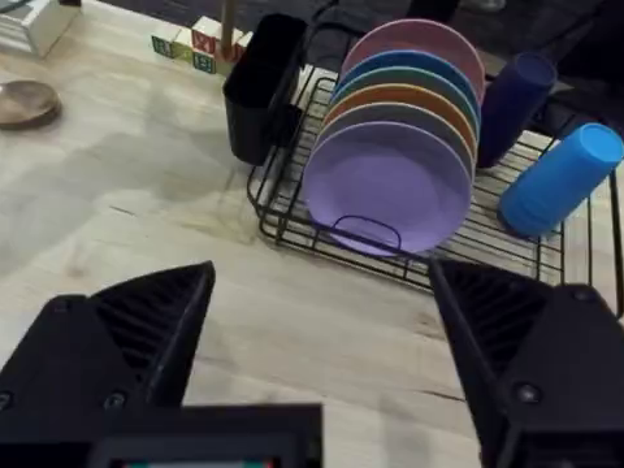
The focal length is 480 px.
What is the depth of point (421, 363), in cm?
50.7
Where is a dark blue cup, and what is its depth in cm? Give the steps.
Pixel: (518, 90)
Edges: (486, 93), (527, 123)
Apparent size = √((527 - 486)² + (123 - 93)²) = 51 px
True size ≈ 6.1 cm
Depth = focal length × true size / apparent size = 480 × 6.1 / 51 = 57.4 cm
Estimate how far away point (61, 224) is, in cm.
51.8
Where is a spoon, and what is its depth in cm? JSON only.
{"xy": [11, 100], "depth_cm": 57.6}
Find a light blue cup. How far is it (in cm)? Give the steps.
Pixel: (557, 176)
Edges: (510, 230), (611, 129)
Apparent size = √((611 - 510)² + (230 - 129)²) = 143 px
True size ≈ 15.8 cm
Depth = focal length × true size / apparent size = 480 × 15.8 / 143 = 53.0 cm
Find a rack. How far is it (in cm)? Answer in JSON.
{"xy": [282, 234], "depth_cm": 55.1}
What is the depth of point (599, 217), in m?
0.648
